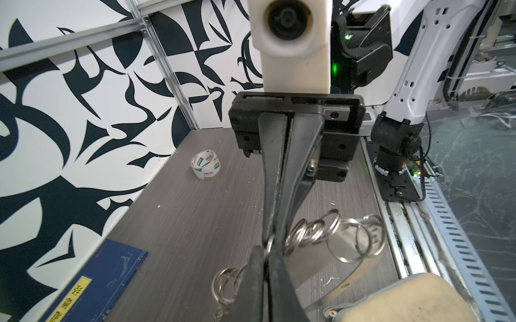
To set a cup at the far left of the pair in the image, next to which object should it go, the blue book at 92,293 or the tape roll at 205,164? -> the blue book
If a gradient fades the image to black at its bottom edge, which of the tape roll at 205,164 or the blue book at 92,293 would be dimmed more? -> the blue book
If the tape roll at 205,164 and the blue book at 92,293 were accidentally swapped, on which side of the blue book at 92,293 would the tape roll at 205,164 then be, left or right? -> left
Using top-left origin pixel coordinates, which of the tape roll at 205,164 or the blue book at 92,293 has the maximum vertical coordinate? -> the blue book
